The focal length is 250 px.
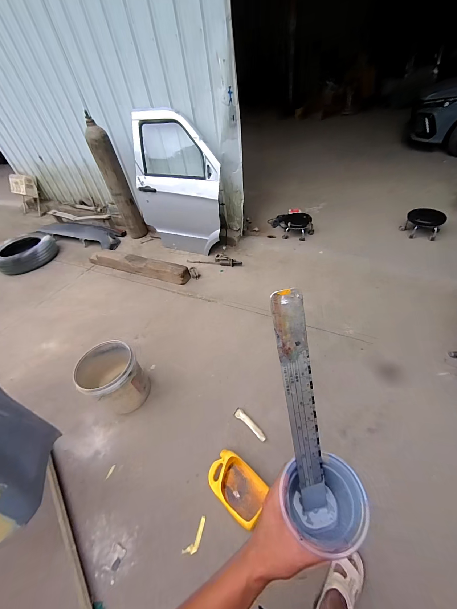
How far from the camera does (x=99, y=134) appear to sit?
7.099 ft

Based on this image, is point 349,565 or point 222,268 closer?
point 349,565

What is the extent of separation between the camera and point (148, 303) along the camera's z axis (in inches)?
83.17

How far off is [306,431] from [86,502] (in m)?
1.44

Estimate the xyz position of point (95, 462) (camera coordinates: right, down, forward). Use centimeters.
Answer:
(-67.9, 80.9, 133.9)

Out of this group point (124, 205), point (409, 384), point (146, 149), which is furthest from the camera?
point (124, 205)

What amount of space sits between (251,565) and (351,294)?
1886 millimetres

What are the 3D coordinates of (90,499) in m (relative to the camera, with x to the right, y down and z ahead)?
(-0.651, 0.923, 1.247)

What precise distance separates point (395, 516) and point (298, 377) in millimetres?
1385

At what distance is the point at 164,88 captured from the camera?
1.95 meters

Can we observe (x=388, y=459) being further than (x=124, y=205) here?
No

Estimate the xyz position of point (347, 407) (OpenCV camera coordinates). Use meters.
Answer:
(0.695, 0.593, 1.432)

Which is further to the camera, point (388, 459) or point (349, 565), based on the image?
point (388, 459)

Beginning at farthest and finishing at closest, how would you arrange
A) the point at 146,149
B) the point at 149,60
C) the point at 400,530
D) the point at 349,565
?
the point at 146,149 → the point at 149,60 → the point at 400,530 → the point at 349,565

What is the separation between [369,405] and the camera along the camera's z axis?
1384 mm

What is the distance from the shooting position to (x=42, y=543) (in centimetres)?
113.0

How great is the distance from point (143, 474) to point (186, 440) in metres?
0.25

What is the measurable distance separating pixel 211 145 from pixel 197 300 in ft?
4.35

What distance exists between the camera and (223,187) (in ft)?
7.48

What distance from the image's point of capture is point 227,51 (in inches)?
62.53

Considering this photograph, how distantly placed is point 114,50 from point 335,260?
8.120 ft

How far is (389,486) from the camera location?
3.818 feet

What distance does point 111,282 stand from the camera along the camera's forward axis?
227.2 cm
